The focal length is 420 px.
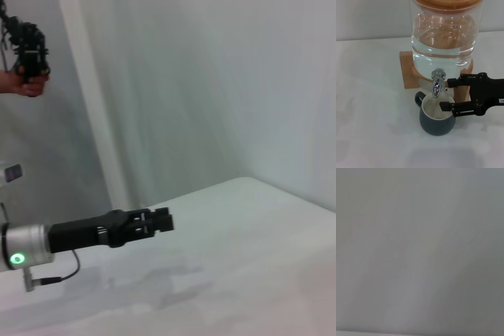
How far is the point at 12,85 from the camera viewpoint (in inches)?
36.77

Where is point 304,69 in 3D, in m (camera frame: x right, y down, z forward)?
(0.201, -0.144, 0.631)

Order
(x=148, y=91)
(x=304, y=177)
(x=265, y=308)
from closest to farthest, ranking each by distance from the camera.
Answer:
(x=265, y=308) → (x=304, y=177) → (x=148, y=91)

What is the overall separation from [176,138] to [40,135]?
1.813 feet

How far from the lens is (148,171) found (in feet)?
4.12

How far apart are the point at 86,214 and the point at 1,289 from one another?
2.883 feet

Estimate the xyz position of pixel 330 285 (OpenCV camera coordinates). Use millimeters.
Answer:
(195, 141, 518)

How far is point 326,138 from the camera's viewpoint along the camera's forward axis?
635mm

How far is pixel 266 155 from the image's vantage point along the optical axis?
0.77 metres

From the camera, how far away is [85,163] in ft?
4.74

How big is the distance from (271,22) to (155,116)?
495mm

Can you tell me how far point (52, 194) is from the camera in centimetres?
146.0

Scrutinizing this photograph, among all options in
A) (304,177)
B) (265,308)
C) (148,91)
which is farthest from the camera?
(148,91)

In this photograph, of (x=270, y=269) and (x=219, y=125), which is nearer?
(x=270, y=269)

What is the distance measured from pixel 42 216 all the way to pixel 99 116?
1.596 ft

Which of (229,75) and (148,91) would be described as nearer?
(229,75)

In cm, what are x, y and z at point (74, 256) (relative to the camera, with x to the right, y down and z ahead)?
(-15.0, 14.2, 67.9)

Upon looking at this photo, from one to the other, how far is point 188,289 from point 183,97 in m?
0.53

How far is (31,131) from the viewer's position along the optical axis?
4.535 ft

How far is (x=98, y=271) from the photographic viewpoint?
623 millimetres

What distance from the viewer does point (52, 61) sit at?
52.06 inches

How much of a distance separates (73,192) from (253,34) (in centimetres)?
94.3

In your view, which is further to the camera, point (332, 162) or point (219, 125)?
point (219, 125)
